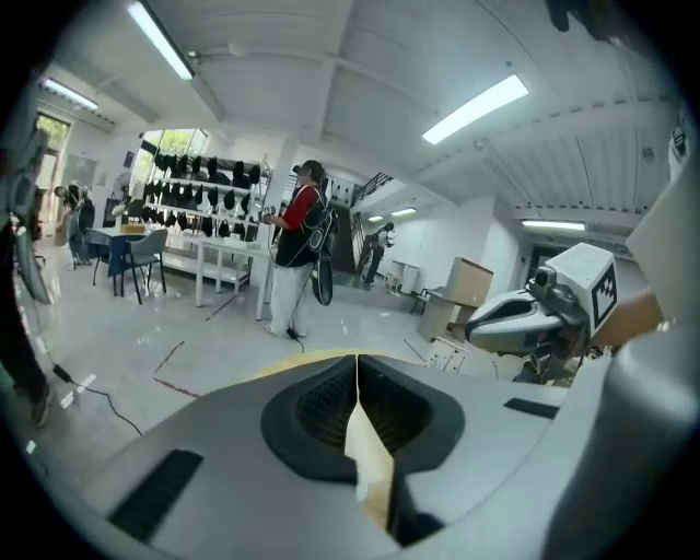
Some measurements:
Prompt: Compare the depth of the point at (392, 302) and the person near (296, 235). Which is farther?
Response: the point at (392, 302)

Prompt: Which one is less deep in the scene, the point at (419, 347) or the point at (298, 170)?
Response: the point at (298, 170)

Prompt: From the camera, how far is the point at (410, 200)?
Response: 14.9 ft

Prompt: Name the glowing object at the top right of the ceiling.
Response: A fluorescent light fixture

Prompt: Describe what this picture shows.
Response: A wide-angle view from a gripper holding a thin pale item shows a bright white workshop with people, tables, chairs and a rack of dark objects.

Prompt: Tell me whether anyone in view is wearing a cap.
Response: Yes, someone is.

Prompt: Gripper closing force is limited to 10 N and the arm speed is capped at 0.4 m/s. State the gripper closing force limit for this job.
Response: The gripper closing force is limited to 10 N.

